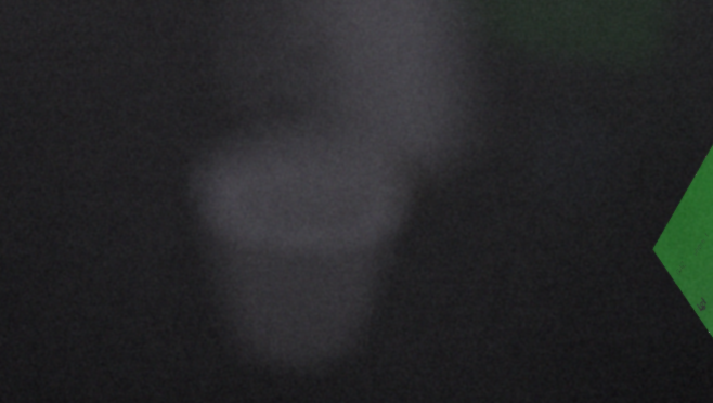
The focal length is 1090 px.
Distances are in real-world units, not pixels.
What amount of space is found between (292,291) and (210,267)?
3.3 cm

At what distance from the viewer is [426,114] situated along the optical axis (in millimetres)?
383

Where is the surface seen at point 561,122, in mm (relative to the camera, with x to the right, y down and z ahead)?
(74, -28, 396)

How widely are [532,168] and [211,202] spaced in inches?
4.66

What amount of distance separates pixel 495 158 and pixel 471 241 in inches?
1.43

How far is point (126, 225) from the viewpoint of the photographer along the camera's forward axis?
1.257ft

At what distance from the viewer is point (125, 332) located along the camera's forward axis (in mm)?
407

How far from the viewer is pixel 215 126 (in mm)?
369

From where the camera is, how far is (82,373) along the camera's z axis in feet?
1.358

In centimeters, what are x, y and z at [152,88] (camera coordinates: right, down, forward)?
(-6.7, -3.7, 35.7)

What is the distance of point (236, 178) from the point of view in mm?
381

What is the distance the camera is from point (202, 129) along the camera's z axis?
1.210ft

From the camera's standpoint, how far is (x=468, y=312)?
1.428 feet

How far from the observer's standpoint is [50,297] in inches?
15.46

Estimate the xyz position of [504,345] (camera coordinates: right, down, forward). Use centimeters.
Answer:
(6.1, 5.9, 44.8)
